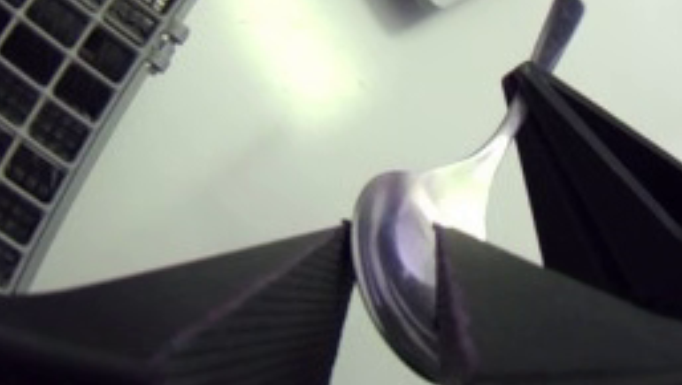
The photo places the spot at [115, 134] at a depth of 0.289 m.
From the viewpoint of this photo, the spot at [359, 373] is 0.339 m away.
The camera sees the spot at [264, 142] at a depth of 0.327 m.
